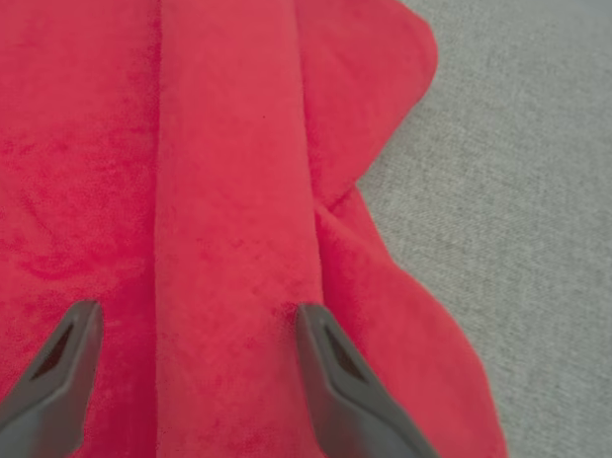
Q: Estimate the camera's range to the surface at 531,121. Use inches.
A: Around 8.6 in
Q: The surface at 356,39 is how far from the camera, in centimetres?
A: Around 17.6 cm
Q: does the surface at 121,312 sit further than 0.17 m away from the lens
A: No
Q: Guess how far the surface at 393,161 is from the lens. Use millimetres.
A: Around 183 mm
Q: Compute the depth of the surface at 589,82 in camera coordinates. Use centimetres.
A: Around 25.0 cm
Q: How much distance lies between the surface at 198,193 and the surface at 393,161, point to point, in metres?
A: Around 0.084 m
